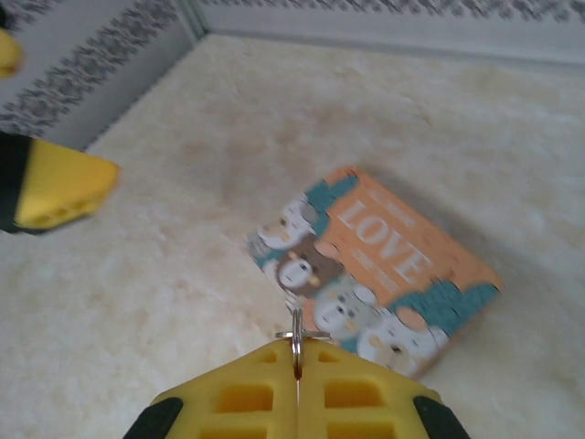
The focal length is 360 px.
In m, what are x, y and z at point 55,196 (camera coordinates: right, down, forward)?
(-0.144, -0.016, 0.216)

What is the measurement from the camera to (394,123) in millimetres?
457

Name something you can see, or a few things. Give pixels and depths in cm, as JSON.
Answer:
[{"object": "LOVE box", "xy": [384, 265], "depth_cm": 27.6}, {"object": "pale table", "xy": [137, 274], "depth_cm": 43.7}]

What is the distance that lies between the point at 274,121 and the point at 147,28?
0.407m

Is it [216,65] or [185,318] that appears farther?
[216,65]

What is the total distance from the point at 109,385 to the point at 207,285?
5.48 inches

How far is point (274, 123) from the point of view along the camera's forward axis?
1.716 ft

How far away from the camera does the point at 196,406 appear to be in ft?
0.202

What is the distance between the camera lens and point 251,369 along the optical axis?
0.075m

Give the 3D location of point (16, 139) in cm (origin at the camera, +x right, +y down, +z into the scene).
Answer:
(-17.7, -5.4, 22.8)

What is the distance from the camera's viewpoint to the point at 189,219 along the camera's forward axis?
1.525 ft

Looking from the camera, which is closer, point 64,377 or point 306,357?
point 306,357

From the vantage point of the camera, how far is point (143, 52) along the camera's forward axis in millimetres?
725

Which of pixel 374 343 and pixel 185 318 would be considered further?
pixel 185 318

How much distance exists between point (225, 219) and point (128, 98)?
0.458m

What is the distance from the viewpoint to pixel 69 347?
0.406m

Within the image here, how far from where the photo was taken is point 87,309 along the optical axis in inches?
16.89

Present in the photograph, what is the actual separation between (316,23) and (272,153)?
29.5cm
